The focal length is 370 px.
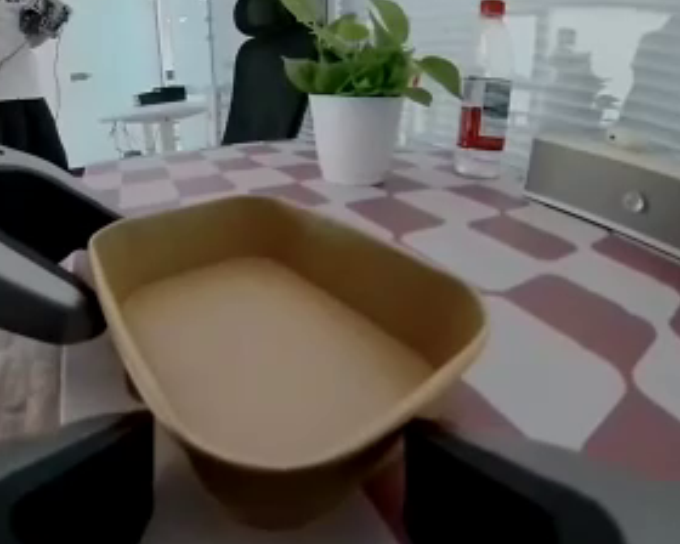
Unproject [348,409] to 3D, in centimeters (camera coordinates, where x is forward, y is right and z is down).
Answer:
(13.4, 0.4, 5.1)

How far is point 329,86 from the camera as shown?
13.68 inches

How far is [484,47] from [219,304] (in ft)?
1.489

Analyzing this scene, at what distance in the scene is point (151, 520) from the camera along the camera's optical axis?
0.093 m

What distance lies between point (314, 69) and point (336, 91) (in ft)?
0.173

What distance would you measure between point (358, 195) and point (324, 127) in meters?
0.084

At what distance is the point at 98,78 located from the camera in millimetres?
2826

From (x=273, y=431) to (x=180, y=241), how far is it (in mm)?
123

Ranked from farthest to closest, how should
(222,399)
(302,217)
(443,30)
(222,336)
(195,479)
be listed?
(443,30), (302,217), (222,336), (222,399), (195,479)

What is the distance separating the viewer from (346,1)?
0.786m

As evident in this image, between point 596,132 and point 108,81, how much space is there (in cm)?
395.6

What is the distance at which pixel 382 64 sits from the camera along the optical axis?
1.163 feet

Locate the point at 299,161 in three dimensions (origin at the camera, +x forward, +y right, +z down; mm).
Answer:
(513, -56, -160)

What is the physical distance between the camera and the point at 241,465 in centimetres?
6.8

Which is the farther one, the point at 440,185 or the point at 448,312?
the point at 440,185

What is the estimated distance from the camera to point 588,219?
348 millimetres

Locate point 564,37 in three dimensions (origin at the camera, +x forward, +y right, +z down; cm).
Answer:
(45.7, 34.8, -33.8)

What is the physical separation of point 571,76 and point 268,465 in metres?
0.633

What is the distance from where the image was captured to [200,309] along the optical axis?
6.95 inches

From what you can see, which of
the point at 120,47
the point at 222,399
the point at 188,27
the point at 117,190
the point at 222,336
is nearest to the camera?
the point at 222,399

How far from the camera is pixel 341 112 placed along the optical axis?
35.8cm

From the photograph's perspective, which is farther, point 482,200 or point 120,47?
point 120,47
